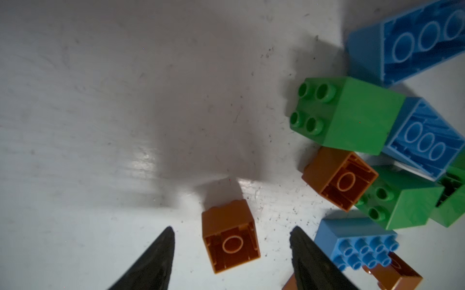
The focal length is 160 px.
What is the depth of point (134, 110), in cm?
8.9
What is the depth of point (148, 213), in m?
0.109
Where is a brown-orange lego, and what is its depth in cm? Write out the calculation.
Pixel: (228, 224)
Edge pixels: (204, 243), (255, 226)
Size in pixels = sqrt((255 - 204)**2 + (243 - 226)**2) = 54 px
Physical size ~ 3.2 cm
Distance from the camera = focal length * physical size / size in pixels = 160 * 3.2 / 54 = 9.5 cm
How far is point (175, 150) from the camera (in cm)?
10.0
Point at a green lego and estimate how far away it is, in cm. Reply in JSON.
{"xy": [346, 112], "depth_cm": 7.8}
